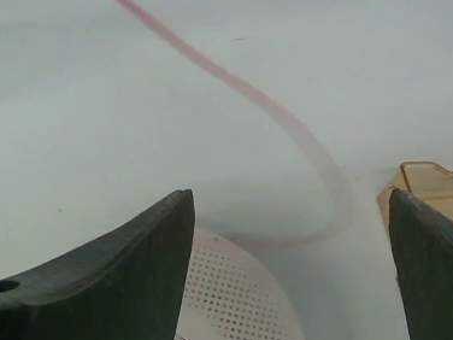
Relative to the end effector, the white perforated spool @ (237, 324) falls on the left.
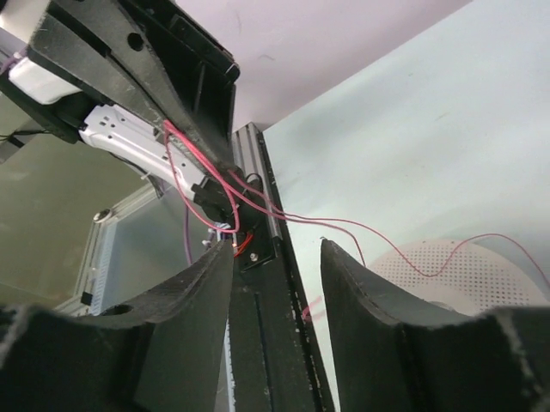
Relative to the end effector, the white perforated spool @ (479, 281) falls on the right.
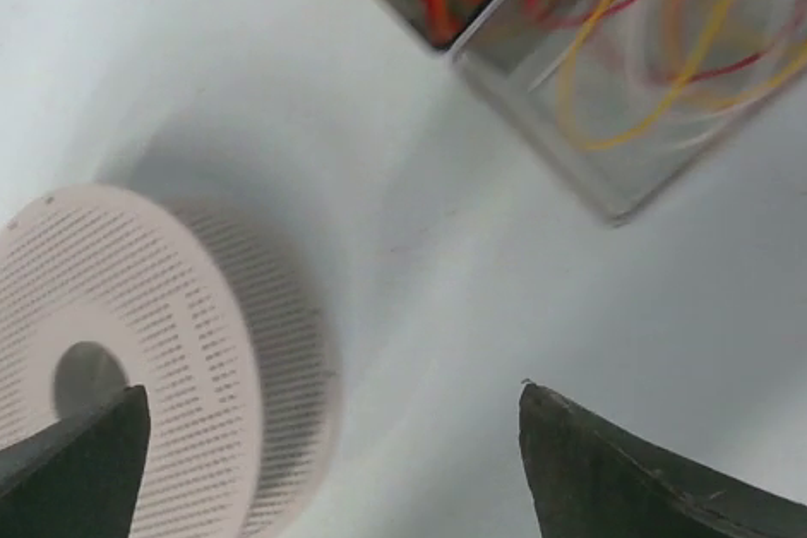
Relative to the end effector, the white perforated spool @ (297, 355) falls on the left.
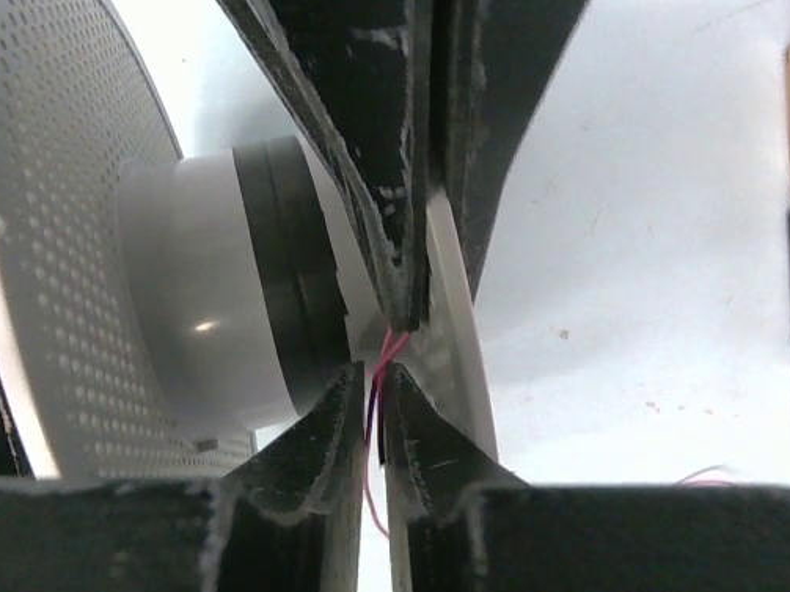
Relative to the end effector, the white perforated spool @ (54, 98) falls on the left.
